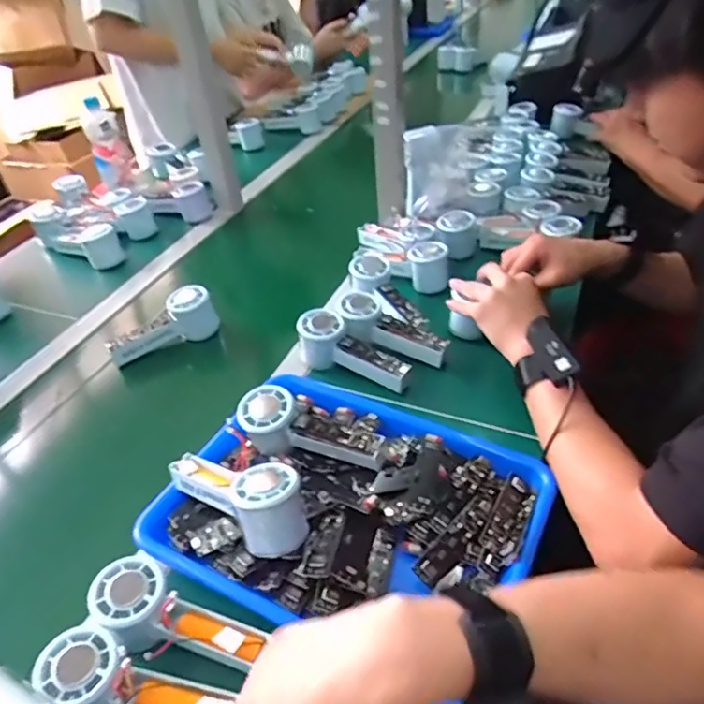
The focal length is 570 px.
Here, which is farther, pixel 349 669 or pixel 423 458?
pixel 423 458

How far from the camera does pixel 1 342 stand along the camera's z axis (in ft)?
3.015

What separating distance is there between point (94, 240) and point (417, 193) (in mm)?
557

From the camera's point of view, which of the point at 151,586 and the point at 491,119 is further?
the point at 491,119

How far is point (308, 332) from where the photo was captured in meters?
0.707

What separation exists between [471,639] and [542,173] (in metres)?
0.927

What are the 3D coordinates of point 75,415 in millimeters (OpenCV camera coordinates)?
(-381, 87, 786)

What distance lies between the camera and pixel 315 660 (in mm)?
300

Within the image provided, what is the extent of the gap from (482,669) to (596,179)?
0.976 meters

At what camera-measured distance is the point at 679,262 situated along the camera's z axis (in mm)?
807

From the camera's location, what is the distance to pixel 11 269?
108.1cm

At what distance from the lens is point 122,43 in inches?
51.55

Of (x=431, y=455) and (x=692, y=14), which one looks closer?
(x=692, y=14)

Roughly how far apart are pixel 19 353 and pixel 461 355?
71.8 cm

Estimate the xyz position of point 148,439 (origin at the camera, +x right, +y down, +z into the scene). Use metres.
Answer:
(-0.299, 0.129, 0.839)

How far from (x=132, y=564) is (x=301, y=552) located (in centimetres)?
14.1

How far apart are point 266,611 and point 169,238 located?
0.822 m

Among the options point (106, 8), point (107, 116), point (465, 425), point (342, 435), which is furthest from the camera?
point (106, 8)

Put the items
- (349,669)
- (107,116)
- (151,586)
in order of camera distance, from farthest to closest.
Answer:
(107,116) → (151,586) → (349,669)

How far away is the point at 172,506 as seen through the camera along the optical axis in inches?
21.64

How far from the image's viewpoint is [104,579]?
0.463m

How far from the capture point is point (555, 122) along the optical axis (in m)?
1.329

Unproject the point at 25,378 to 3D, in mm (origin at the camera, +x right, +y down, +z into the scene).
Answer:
(-470, 38, 822)
